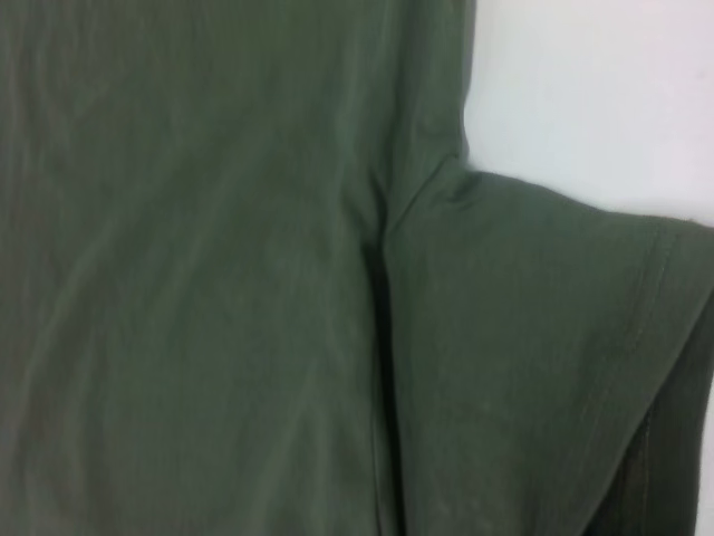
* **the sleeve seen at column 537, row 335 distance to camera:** 21 centimeters.
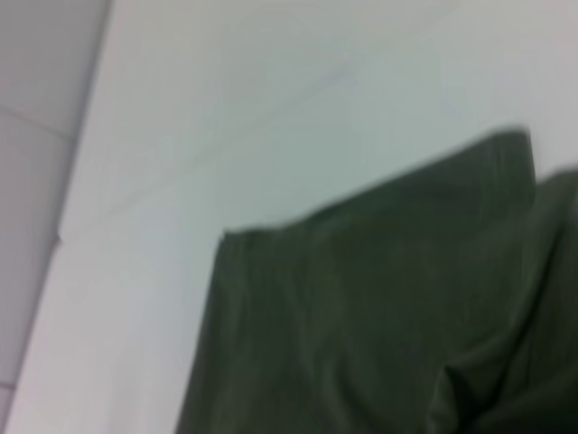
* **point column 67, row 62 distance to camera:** 95 centimeters.
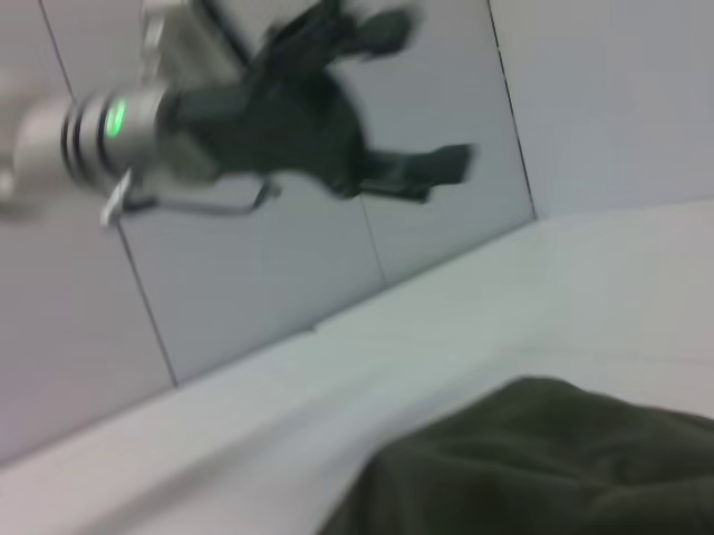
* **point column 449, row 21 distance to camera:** 120 centimeters.
